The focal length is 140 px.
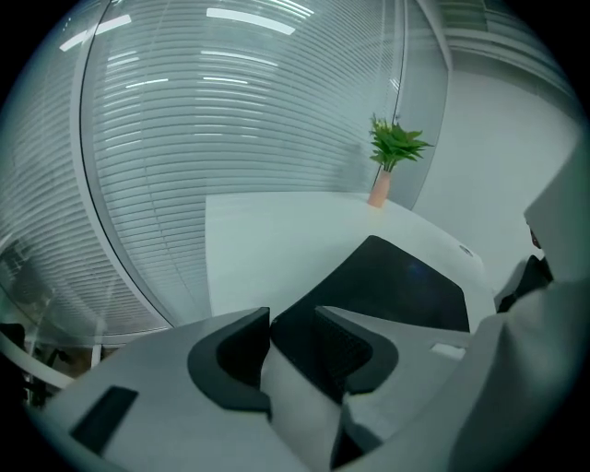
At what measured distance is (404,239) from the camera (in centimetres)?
29.2

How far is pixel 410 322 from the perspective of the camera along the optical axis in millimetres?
118

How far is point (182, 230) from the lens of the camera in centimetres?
33.9

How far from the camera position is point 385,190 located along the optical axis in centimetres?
43.5

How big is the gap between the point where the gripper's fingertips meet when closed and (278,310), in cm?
3.0

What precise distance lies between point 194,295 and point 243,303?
545mm

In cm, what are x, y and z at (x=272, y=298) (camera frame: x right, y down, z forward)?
(-2.3, 6.2, 12.8)

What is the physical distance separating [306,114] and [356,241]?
38.6 cm

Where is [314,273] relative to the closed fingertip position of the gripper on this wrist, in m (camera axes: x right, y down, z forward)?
(0.015, -0.007, 0.055)

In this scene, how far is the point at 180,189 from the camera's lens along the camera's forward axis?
0.29 metres

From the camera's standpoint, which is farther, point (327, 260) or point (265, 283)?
point (327, 260)

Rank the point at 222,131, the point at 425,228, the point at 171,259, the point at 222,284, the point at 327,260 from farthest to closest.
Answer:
the point at 425,228, the point at 171,259, the point at 222,131, the point at 327,260, the point at 222,284

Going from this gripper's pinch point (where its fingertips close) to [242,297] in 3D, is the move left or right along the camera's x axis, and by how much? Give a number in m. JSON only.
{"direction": "left", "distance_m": 0.059}

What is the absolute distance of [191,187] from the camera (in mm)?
299

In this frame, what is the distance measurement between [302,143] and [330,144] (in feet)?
0.37

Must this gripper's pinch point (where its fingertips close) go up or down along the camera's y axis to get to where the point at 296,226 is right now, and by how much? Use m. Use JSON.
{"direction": "up", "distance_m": 0.070}

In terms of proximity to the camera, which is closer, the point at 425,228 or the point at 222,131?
the point at 222,131

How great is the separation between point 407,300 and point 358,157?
576 mm

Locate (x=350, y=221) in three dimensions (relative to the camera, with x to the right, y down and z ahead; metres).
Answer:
(0.129, -0.032, 0.313)

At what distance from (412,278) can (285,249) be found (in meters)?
0.19

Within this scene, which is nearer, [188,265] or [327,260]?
[327,260]

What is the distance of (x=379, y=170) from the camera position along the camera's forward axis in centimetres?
63.1

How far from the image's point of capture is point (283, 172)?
1.322 ft

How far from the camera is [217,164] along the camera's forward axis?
303 mm

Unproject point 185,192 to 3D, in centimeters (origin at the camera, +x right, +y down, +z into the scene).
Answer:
(-28.4, -11.1, 29.6)

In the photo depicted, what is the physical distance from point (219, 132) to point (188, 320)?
0.81 m

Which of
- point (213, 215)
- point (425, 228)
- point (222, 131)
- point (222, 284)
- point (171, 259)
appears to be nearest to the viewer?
point (222, 284)
